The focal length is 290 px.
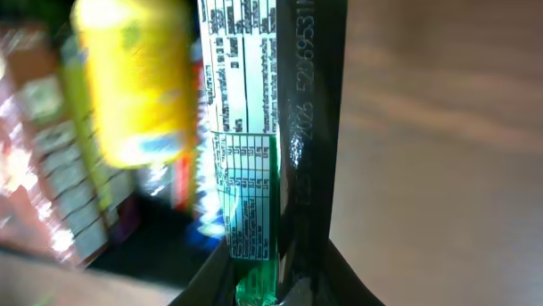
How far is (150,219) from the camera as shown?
223mm

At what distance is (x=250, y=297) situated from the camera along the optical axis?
79 mm

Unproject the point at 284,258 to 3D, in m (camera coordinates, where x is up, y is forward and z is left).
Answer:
(-0.027, 0.075, -0.003)

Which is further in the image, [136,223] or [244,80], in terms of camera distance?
[136,223]

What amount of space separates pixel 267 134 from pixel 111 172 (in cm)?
16.0

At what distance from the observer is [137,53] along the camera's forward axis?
13.9 cm

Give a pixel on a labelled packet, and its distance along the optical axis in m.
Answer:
(248, 124), 0.065 m

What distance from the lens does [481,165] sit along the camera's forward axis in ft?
0.632

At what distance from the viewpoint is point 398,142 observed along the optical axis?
0.198 meters

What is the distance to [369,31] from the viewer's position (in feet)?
0.583

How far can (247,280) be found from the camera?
0.254 ft

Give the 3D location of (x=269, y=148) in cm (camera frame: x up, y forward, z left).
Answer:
(0.1, 6.7, 0.0)

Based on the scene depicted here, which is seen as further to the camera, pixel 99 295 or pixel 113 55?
pixel 99 295

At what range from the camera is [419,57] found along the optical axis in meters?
0.177

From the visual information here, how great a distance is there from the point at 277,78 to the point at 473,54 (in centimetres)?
16.7

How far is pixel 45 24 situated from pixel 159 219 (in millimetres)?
144

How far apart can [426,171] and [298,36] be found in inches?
7.07

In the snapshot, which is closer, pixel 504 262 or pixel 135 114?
pixel 135 114
